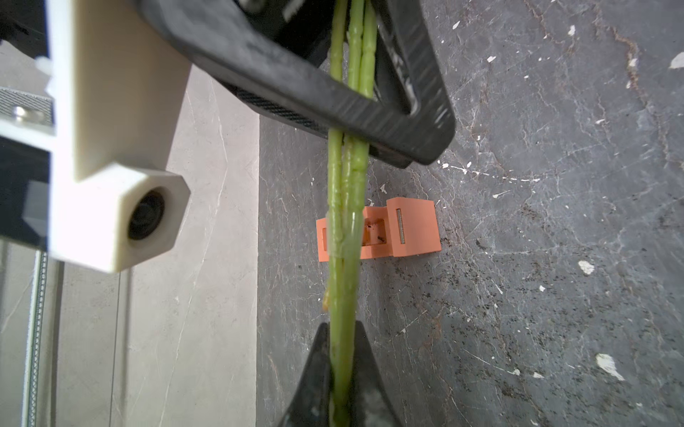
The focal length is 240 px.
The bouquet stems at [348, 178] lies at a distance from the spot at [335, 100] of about 0.022 m.
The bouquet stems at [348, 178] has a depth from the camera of 0.076 m.
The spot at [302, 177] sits 0.402 m from the camera.
